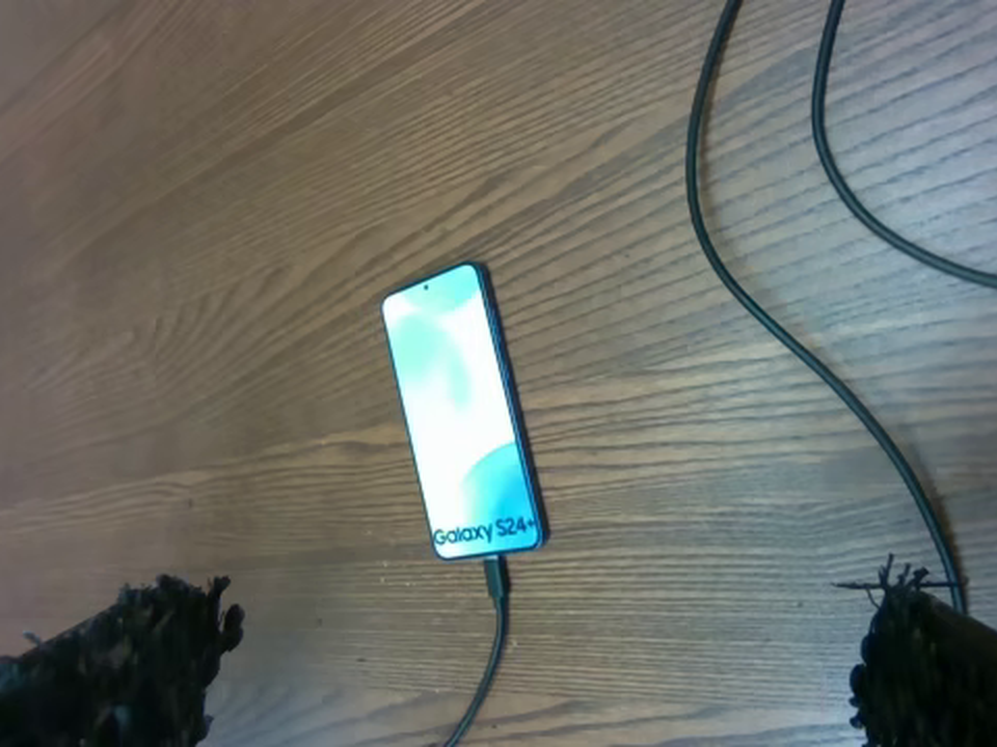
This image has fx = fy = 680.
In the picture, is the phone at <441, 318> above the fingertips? yes
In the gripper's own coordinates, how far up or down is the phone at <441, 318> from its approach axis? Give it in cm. down 5.9 cm
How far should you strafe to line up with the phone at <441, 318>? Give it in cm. left 6.2 cm
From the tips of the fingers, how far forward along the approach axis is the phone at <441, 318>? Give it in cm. approx. 28.3 cm
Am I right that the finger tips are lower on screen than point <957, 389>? yes
